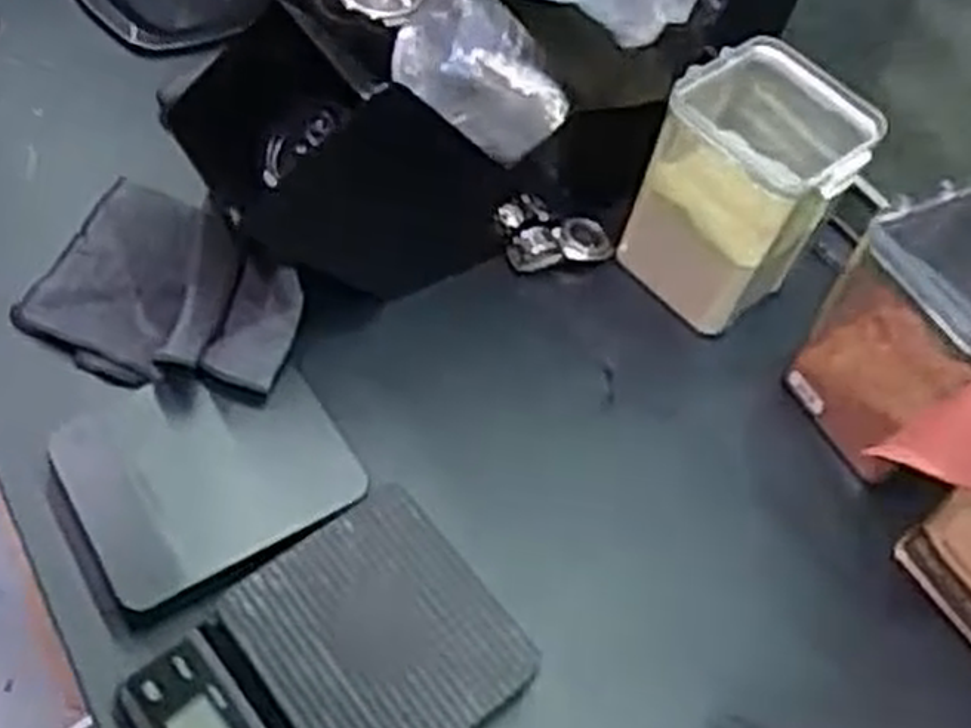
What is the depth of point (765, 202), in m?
0.729
